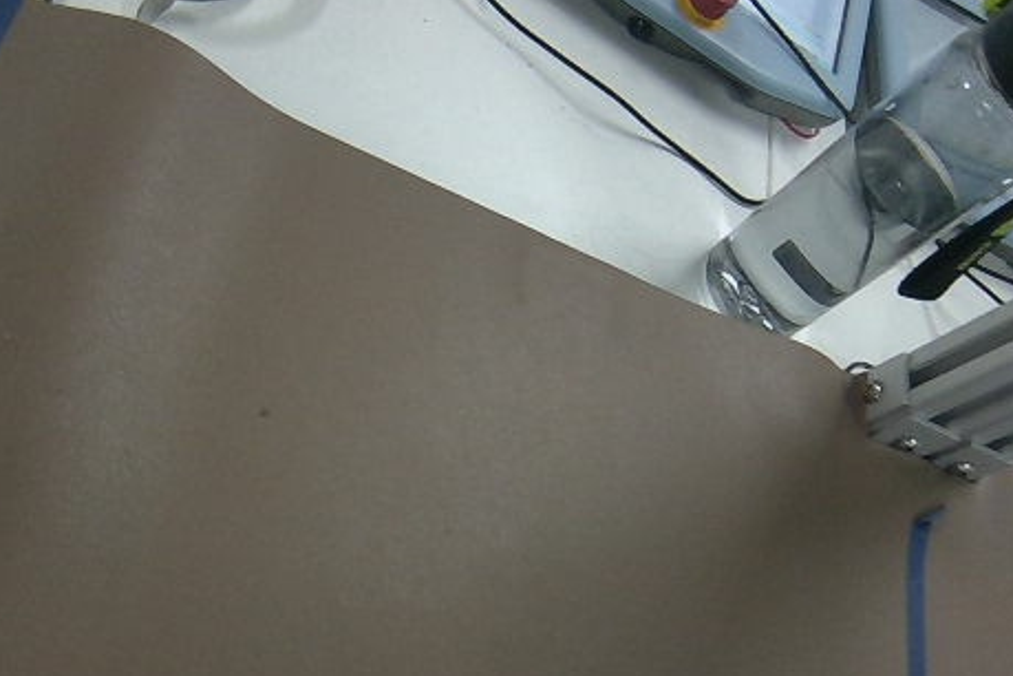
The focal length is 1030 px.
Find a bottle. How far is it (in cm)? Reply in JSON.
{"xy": [1009, 89], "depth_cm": 43.1}
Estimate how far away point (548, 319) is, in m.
0.39
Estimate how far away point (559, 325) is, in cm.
38.8
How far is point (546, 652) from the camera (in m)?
0.33
